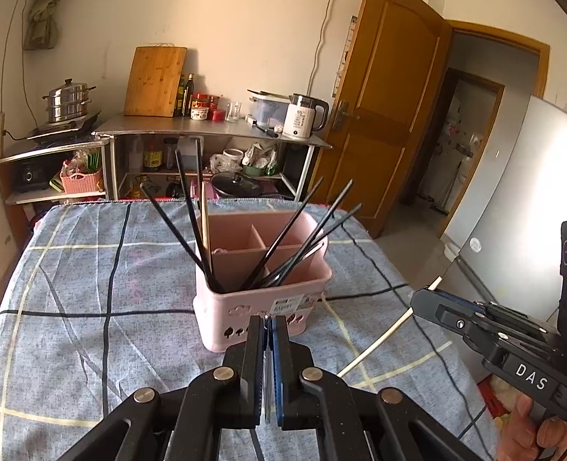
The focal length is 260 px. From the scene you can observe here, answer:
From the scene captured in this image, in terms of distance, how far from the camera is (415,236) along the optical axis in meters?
2.48

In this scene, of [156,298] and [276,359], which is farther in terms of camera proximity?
[156,298]

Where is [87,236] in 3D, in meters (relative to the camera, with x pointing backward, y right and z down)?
(-0.383, -0.370, 0.002)

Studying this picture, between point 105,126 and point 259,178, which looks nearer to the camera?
point 105,126

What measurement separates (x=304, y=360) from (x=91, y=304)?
1.131 ft

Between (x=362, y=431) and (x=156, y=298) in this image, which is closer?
(x=362, y=431)

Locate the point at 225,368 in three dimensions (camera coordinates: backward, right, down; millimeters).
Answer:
(-76, -19, 47)

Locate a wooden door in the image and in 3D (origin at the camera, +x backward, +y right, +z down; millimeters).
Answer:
(389, 103), at (-1393, 679, -824)

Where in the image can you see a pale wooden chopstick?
[392, 329]

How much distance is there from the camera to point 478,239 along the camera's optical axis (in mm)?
804

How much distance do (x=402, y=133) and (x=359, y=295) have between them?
1.55 metres

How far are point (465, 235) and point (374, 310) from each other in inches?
104.57

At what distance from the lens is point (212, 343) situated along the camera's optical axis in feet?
0.94

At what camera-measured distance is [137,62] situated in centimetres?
105.7

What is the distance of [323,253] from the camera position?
1.033ft

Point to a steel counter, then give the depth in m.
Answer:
[206, 126], 1.193 m

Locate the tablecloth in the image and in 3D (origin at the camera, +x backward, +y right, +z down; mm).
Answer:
(85,282), at (-304, -305, 72)

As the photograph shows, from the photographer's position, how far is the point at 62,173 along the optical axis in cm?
89.5

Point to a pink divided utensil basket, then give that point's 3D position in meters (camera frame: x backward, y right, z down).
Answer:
(260, 303), at (-0.263, -0.024, 0.077)

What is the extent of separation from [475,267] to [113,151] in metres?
1.65

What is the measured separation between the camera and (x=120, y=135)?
1.05 metres

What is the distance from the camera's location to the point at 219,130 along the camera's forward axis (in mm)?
1170
